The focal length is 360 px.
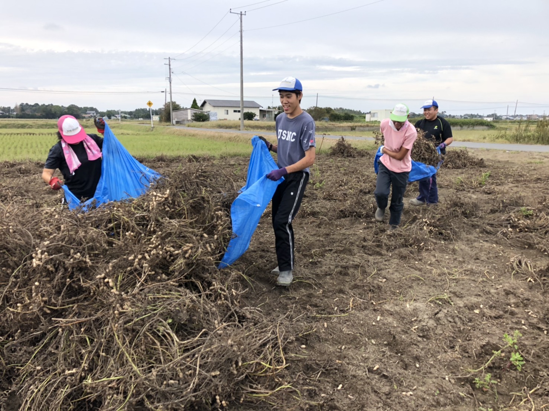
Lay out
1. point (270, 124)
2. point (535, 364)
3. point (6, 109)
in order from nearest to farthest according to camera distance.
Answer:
1. point (535, 364)
2. point (270, 124)
3. point (6, 109)

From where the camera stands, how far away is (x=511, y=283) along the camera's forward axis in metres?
3.57

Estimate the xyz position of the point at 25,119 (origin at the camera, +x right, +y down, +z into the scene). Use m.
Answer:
(-34.42, -11.88, 49.31)

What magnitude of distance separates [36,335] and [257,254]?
2.34 m

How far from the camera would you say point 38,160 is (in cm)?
1121

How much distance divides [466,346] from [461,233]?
2.66 m

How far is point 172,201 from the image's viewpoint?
2871 mm

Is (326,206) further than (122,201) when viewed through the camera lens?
Yes

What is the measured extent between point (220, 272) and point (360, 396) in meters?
1.32

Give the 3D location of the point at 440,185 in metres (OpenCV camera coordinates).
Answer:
(3.75, -0.46, 8.04)

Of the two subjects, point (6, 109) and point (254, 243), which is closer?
point (254, 243)

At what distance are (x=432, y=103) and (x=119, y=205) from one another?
5403 millimetres

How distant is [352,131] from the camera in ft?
105

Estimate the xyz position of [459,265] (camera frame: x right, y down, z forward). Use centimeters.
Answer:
(207, 67, 400)

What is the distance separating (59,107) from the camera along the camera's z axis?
5781cm

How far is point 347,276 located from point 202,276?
5.55 ft

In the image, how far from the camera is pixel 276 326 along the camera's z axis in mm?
2633

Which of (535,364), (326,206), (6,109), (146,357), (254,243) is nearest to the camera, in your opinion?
(146,357)

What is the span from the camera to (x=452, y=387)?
2289 mm

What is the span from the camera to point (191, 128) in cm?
3256

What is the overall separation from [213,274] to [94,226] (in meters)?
1.00

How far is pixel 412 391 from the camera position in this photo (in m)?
2.25
